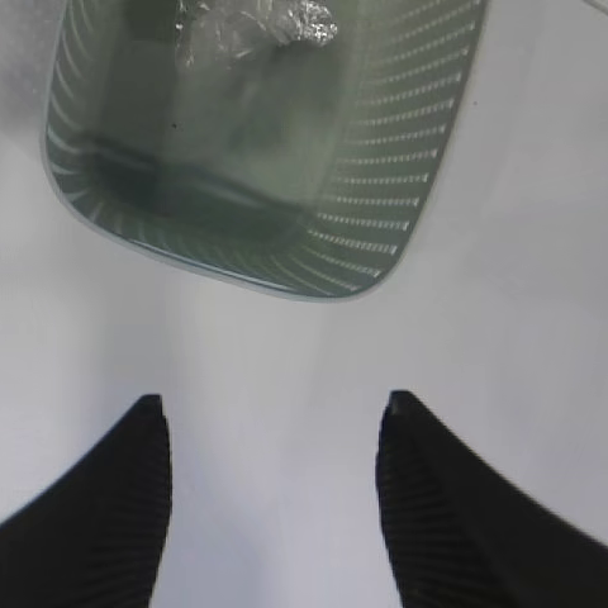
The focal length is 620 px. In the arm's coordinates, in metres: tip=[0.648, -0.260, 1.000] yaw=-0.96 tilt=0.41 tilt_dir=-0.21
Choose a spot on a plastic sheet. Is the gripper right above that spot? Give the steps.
Plastic sheet: at (251, 24)
Going straight down, the gripper lands at: (139, 272)
Gap right in the image ≈ 0.053 m
Gap up in the image ≈ 0.117 m
Image right, in the arm's axes = (cos(yaw), sin(yaw)) = (cos(-0.96), sin(-0.96)) = (0.574, -0.819)
Image up, in the arm's axes = (-sin(yaw), cos(yaw)) = (0.819, 0.574)
Move = gap right · image right + gap up · image up = 0.053 · (0.574, -0.819) + 0.117 · (0.819, 0.574) = (0.126, 0.024) m
Goal = tip + move = (0.648, -0.260) + (0.126, 0.024) = (0.774, -0.236) m
Distance to move = √(0.126² + 0.024²) = 0.128 m
Lined up (within 0.02 m)? 0.128 ≥ 0.02, so no
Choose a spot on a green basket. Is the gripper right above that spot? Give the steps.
Green basket: at (378, 241)
Going straight down, the gripper lands at: (139, 272)
Gap right in the image ≈ 0.095 m
Gap up in the image ≈ 0.019 m
Image right, in the arm's axes = (cos(yaw), sin(yaw)) = (cos(-0.96), sin(-0.96)) = (0.574, -0.819)
Image up, in the arm's axes = (-sin(yaw), cos(yaw)) = (0.819, 0.574)
Move = gap right · image right + gap up · image up = 0.095 · (0.574, -0.819) + 0.019 · (0.819, 0.574) = (0.070, -0.067) m
Goal = tip + move = (0.648, -0.260) + (0.070, -0.067) = (0.718, -0.327) m
Distance to move = √(0.070² + (-0.067)²) = 0.097 m
Lined up (within 0.02 m)? 0.097 ≥ 0.02, so no
